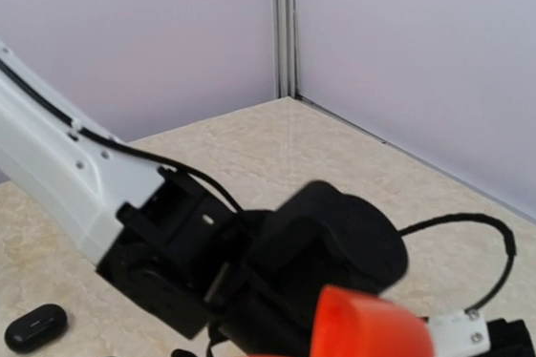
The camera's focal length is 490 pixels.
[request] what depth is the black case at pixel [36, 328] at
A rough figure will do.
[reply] 44 cm
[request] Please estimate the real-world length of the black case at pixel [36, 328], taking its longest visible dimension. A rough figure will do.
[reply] 7 cm
